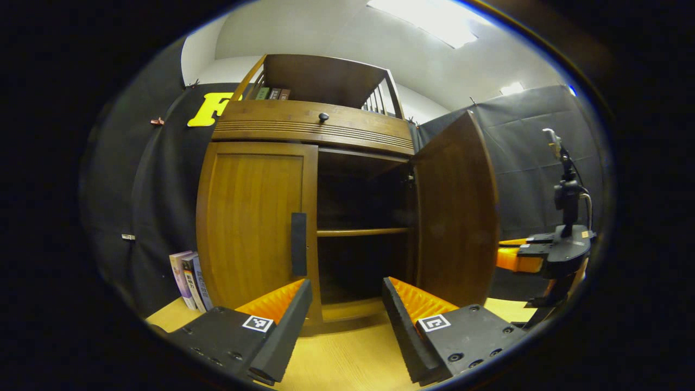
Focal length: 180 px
Prompt: Less than 200 millimeters from the camera: is that where the surface at (290, 141) is? (yes/no)
Response: no

Prompt: As seen in the photo, which lies farther from the camera: the cabinet seen at (315, 122) or the surface at (393, 181)?
Response: The farther one is the surface at (393, 181).

Prompt: How far into the scene is the surface at (392, 259), counting from the camera (mm)?
Response: Looks like 572 millimeters.

Prompt: the surface at (446, 109) vs the surface at (420, 259), which is further away
Response: The surface at (446, 109) is further away.

